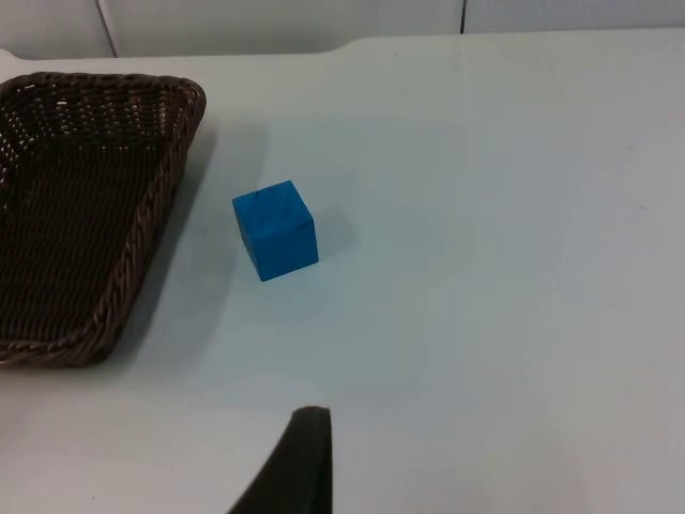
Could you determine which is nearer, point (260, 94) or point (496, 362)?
point (496, 362)

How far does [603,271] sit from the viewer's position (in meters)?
0.498

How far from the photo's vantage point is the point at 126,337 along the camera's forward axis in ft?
1.579

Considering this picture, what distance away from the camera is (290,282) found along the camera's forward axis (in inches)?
19.99

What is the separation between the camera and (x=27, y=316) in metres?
0.487

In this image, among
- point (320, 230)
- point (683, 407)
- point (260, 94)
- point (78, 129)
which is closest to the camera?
point (683, 407)

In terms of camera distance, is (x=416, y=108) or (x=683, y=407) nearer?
(x=683, y=407)

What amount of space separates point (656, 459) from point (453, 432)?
4.78 inches

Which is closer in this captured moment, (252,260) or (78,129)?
(252,260)

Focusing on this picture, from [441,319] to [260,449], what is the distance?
0.158 metres

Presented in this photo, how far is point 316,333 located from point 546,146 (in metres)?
0.288

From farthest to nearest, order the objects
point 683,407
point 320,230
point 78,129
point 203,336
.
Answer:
point 78,129 → point 320,230 → point 203,336 → point 683,407

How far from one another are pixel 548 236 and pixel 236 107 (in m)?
0.336

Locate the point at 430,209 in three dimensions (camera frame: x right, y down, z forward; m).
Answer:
(0.076, -0.056, 0.552)

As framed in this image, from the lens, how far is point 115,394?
0.451 meters

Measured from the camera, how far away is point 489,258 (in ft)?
1.679

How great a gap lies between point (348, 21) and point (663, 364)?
48.8cm

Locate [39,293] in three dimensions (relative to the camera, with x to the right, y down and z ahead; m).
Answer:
(-0.229, 0.014, 0.500)

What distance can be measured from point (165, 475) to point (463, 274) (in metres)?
0.257

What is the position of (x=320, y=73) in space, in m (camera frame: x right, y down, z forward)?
(-0.022, -0.215, 0.695)

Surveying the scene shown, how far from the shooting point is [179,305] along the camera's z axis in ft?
1.636

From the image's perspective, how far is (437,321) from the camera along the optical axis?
1.558 ft

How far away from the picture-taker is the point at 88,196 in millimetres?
567
